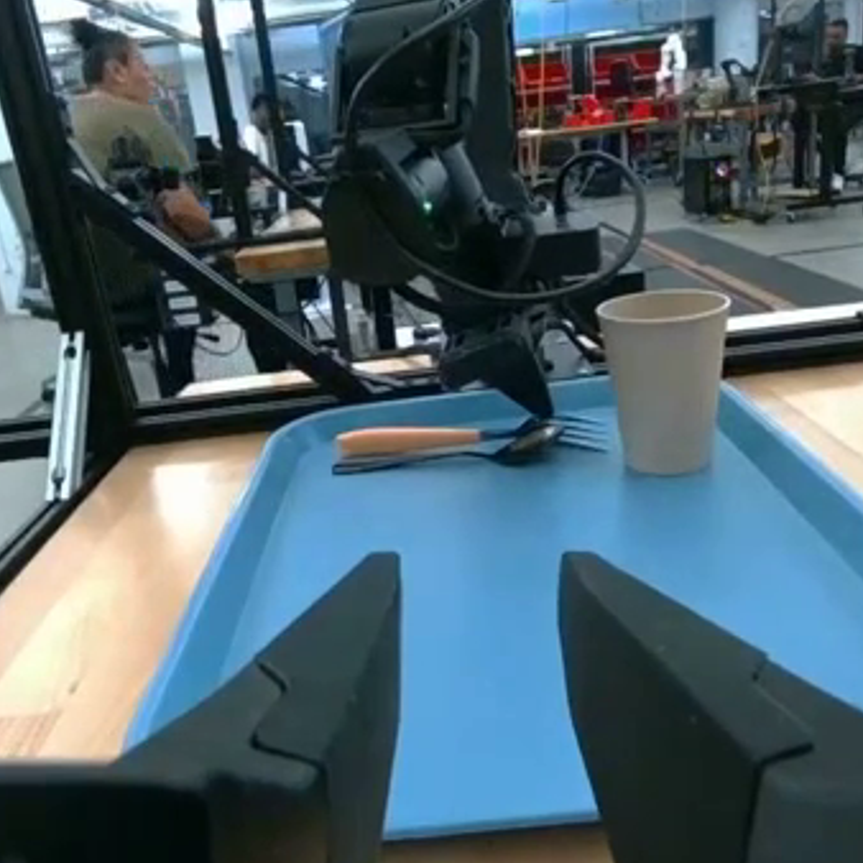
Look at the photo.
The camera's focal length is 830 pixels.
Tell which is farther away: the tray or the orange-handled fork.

the orange-handled fork

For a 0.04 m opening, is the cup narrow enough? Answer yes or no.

no

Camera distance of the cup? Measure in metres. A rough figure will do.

~0.48 m

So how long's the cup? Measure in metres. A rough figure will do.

~0.12 m

